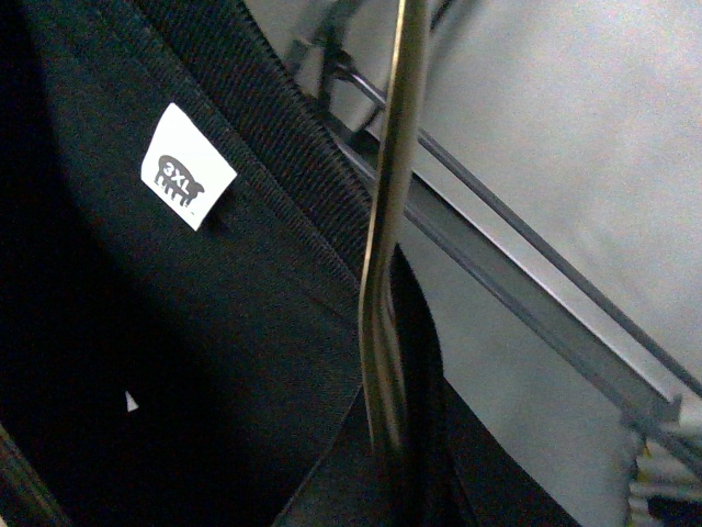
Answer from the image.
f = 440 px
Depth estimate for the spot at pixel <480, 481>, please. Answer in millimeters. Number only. 61
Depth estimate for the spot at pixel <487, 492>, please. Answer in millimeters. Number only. 60
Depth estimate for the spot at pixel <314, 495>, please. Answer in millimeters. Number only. 58
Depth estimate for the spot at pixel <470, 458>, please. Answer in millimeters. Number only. 65
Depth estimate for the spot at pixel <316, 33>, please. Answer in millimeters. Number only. 728
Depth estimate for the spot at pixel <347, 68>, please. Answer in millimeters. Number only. 876
